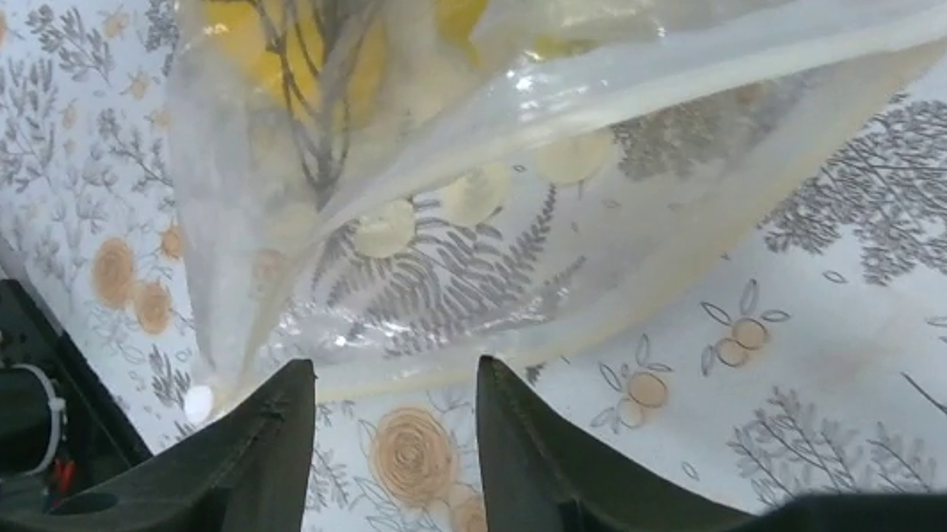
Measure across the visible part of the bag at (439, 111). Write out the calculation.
True size ≈ 30.8 cm
Edge pixels: (172, 134), (922, 70)
Size in pixels = √((922 − 172)² + (134 − 70)²) = 753 px
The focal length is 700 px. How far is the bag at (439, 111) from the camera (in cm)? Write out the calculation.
Distance = focal length × true size ÷ size in pixels = 700 × 30.8 ÷ 753 = 28.6 cm
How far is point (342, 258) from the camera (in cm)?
30.4
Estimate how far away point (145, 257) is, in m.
0.379
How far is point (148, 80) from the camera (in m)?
0.381
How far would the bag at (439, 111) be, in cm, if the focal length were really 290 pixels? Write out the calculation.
Distance = focal length × true size ÷ size in pixels = 290 × 30.8 ÷ 753 = 11.9 cm
